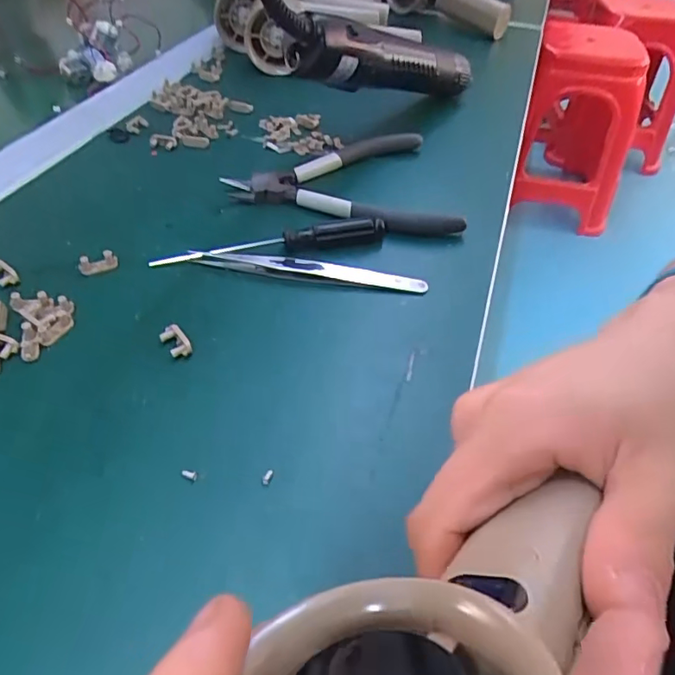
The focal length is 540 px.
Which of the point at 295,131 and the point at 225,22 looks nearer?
the point at 295,131

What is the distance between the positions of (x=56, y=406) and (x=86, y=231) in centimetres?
13.3

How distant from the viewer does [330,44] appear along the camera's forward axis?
1.104ft

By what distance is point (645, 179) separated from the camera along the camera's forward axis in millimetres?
1764

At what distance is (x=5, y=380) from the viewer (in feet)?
0.777

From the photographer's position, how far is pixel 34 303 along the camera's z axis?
261 mm

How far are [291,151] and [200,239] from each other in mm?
121

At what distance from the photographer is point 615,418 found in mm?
152

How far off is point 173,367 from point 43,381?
0.181 feet

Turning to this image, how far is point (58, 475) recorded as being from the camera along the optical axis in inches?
8.24

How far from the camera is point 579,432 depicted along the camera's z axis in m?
0.150

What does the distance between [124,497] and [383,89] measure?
0.335 metres

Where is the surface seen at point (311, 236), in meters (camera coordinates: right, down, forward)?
(-0.015, -0.058, 0.309)

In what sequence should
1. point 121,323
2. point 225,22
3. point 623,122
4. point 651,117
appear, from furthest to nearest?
point 651,117
point 623,122
point 225,22
point 121,323

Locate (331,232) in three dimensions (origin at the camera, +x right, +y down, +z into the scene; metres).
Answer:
(-0.004, -0.060, 0.309)

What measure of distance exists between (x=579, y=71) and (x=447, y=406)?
134.9 centimetres

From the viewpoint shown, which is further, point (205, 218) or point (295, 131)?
point (295, 131)

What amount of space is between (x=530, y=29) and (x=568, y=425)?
0.621 metres

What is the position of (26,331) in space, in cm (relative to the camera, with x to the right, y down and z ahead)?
(-14.4, -0.3, 24.9)

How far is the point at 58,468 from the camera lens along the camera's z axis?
0.211 meters

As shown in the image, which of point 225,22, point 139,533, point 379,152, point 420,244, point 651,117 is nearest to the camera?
point 139,533

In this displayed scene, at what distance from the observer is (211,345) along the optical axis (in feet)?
0.851

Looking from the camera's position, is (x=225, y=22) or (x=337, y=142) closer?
(x=337, y=142)
